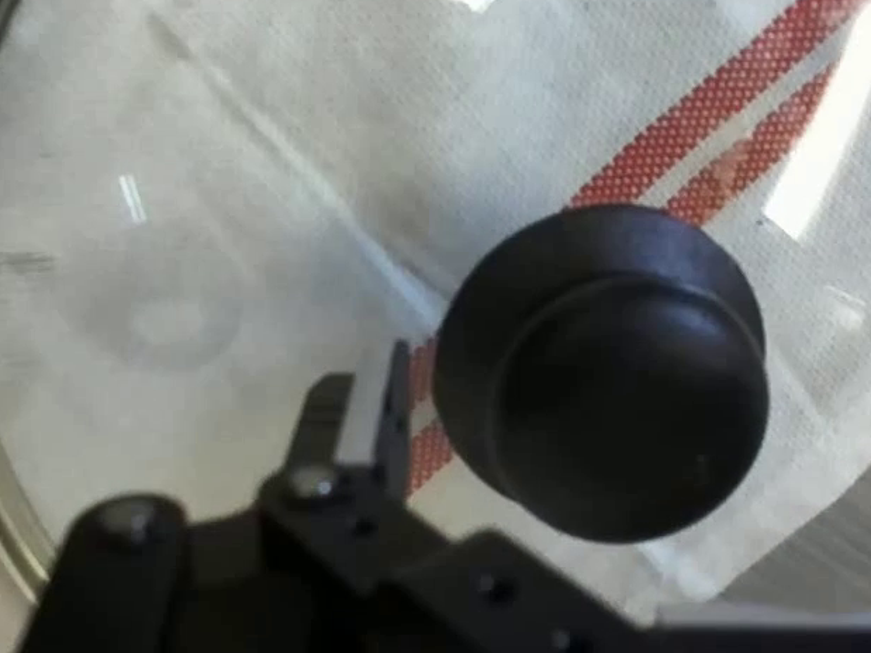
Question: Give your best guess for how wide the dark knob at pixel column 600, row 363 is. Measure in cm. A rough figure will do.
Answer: Approximately 5 cm.

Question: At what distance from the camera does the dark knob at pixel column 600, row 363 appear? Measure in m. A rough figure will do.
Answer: It's roughly 0.15 m from the lens.

